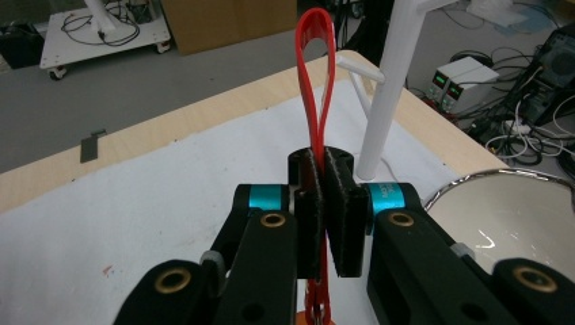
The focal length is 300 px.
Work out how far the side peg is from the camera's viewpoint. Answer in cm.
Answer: 19.7
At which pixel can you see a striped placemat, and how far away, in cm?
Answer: not found
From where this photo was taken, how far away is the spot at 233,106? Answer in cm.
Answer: 44.2
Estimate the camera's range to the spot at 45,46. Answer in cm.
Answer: 166.3
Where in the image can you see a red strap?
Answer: 316,75
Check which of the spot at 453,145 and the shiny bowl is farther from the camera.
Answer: spot at 453,145
